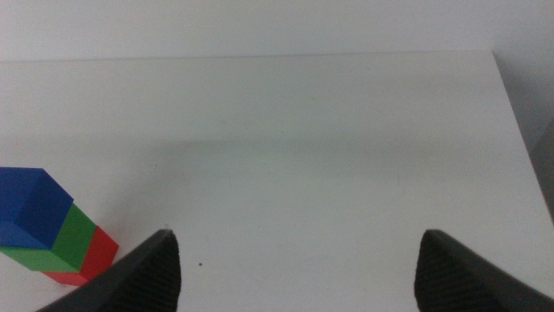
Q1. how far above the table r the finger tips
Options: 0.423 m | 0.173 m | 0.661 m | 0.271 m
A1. 0.271 m

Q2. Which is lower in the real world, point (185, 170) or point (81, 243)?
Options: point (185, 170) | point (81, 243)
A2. point (185, 170)

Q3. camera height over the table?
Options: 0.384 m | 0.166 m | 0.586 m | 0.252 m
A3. 0.384 m

